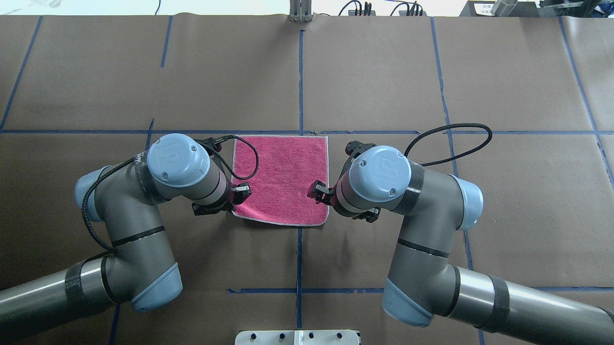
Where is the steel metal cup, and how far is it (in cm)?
(501, 7), 107.8 cm
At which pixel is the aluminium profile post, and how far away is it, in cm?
(300, 11), 99.2 cm
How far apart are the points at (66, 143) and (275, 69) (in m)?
0.59
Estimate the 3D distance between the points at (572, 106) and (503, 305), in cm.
76.4
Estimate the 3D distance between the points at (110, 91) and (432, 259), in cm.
93.3
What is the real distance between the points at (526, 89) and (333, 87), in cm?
54.5
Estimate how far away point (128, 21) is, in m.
1.03
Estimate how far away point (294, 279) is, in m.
0.77
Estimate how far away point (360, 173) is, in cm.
45.0
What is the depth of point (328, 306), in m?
0.74
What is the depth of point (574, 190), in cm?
85.0
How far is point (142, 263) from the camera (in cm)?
48.0
